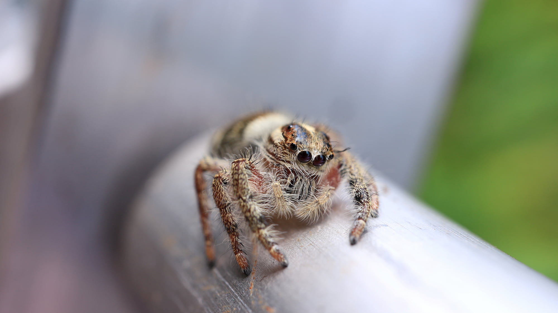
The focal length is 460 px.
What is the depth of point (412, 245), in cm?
2.7
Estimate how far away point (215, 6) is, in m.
0.047
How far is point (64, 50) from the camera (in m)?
0.040
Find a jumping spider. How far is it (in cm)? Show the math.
Location: (278, 180)
Endpoints: (196, 185), (368, 174)
Span in pixels = √((368 - 196)² + (185 - 174)²) = 172 px
Actual span ≈ 1.3 cm
Depth = focal length × actual span / span in pixels = 460 × 1.3 / 172 = 3.5 cm
